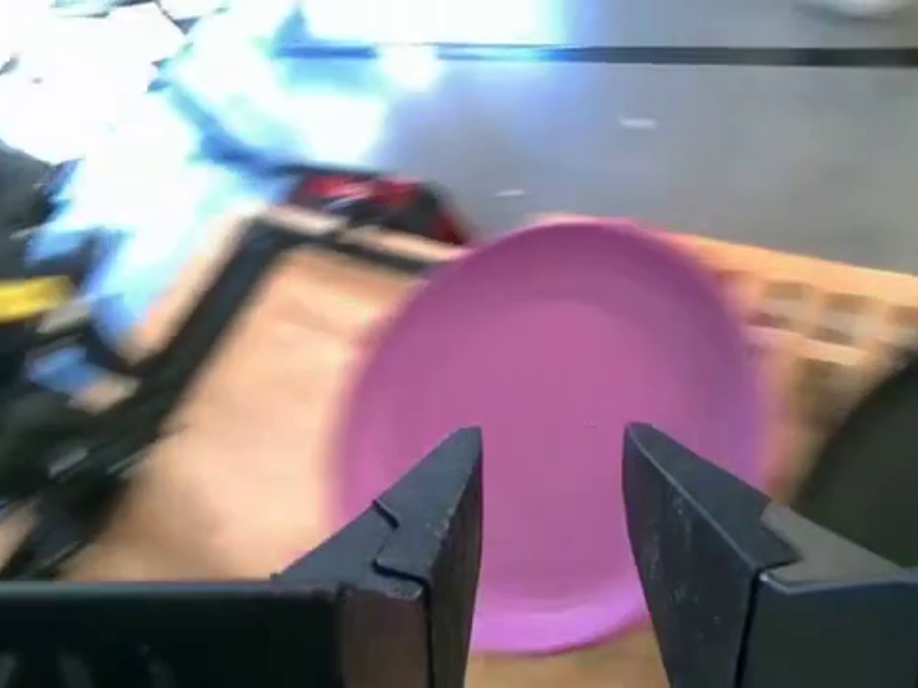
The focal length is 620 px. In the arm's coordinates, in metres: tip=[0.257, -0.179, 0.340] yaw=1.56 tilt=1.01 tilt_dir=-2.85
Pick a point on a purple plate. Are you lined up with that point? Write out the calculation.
Purple plate: pixel (553, 364)
Spot straight below the gripper: (695, 600)
Offset right in the image ≈ -0.047 m
Offset up in the image ≈ 0.108 m
Image right, in the arm's axes = (cos(yaw), sin(yaw)) = (cos(1.56), sin(1.56)) = (0.011, 1.000)
Image up, in the arm's axes = (-sin(yaw), cos(yaw)) = (-1.000, 0.011)
Move = offset right × image right + offset up × image up = -0.047 × (0.011, 1.000) + 0.108 × (-1.000, 0.011) = (-0.109, -0.046) m
New position = tip + move = (0.257, -0.179) + (-0.109, -0.046) = (0.148, -0.225) m
Distance to move = √((-0.109)² + (-0.046)²) = 0.118 m
Lined up (within 0.02 m)? 0.118 ≥ 0.02, so no
